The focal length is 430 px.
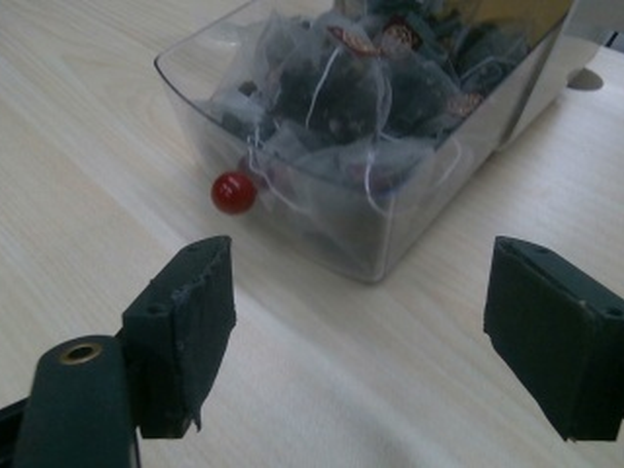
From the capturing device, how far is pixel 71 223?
7.72 inches

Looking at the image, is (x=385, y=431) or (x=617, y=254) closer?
(x=385, y=431)

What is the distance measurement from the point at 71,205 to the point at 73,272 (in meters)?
0.041

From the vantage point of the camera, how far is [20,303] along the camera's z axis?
0.167 metres

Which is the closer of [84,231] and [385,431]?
[385,431]

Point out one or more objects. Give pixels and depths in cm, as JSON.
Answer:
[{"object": "red knob", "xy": [233, 192], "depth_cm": 16.5}]

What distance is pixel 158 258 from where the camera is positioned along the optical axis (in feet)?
0.609

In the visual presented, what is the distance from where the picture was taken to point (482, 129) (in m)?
0.177

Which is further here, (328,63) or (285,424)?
(328,63)

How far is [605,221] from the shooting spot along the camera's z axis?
0.219m

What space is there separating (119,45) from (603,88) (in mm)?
363

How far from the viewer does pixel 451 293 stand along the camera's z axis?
182 mm

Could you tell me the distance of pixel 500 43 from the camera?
20.4 cm

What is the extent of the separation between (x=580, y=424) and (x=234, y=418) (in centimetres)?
10.7

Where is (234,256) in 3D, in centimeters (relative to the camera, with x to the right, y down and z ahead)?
(-3.4, 1.0, 18.8)

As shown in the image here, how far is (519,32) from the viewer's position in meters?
0.204

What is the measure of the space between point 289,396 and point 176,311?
93 millimetres

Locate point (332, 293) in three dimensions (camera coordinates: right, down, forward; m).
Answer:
(0.009, 0.025, 0.178)
